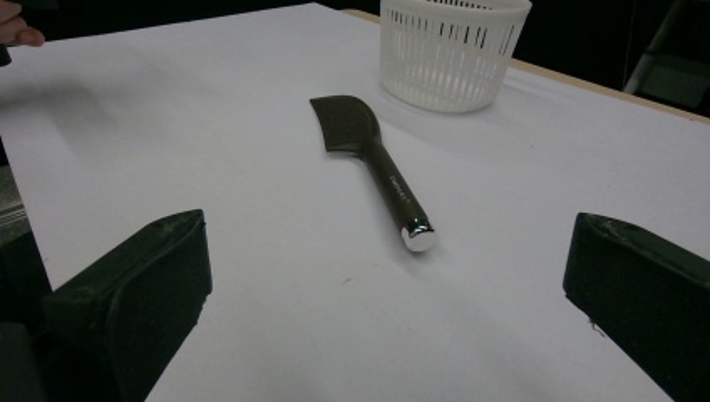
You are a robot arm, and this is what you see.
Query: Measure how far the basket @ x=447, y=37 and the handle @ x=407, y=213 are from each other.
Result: About 7.0 inches
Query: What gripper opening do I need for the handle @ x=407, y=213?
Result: About 0.6 inches
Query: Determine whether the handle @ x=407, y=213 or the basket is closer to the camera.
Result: The handle
